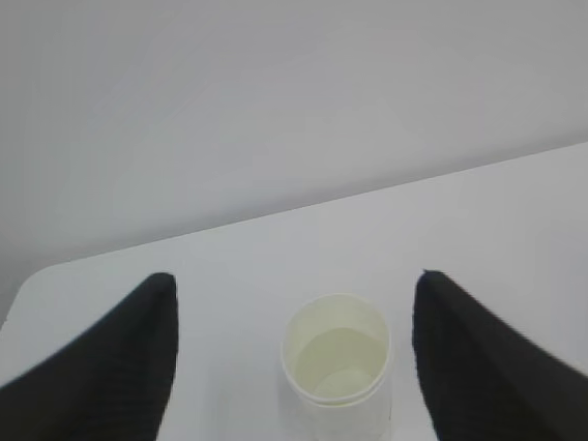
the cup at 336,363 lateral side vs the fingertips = right
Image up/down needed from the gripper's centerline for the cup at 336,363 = down
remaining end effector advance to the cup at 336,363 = 0.182 m
